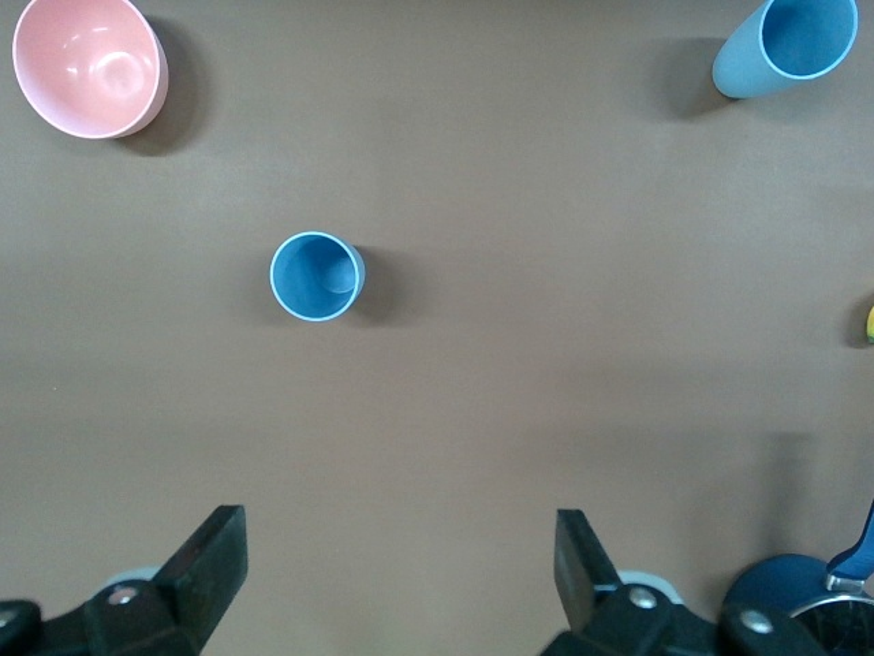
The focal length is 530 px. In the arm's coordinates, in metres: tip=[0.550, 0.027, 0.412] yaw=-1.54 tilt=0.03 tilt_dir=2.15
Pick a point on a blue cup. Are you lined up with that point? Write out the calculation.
Blue cup: pixel (317, 269)
Going straight down, the gripper lands at: (436, 334)
Gap right in the image ≈ -0.125 m
Gap up in the image ≈ 0.072 m
Image right, in the arm's axes = (cos(yaw), sin(yaw)) = (cos(-1.54), sin(-1.54)) = (0.031, -1.000)
Image up, in the arm's axes = (-sin(yaw), cos(yaw)) = (1.000, 0.031)
Move = gap right · image right + gap up · image up = -0.125 · (0.031, -1.000) + 0.072 · (1.000, 0.031) = (0.068, 0.127) m
Target = tip + move = (0.550, 0.027) + (0.068, 0.127) = (0.618, 0.154) m
Length of the move = √(0.068² + 0.127²) = 0.144 m
Lined up (within 0.02 m)? 0.144 ≥ 0.02, so no
